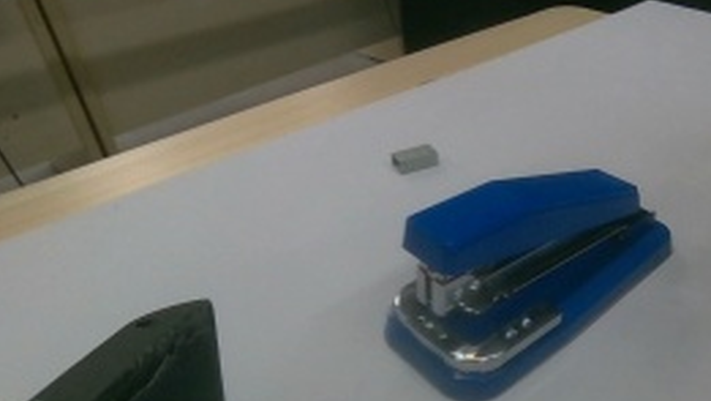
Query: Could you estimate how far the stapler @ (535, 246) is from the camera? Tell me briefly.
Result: Seen from the camera, the stapler @ (535, 246) lies at a depth of 8.5 inches.
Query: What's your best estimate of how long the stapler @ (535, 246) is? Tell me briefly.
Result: Based on the photo, the length of the stapler @ (535, 246) is estimated at 4.6 inches.
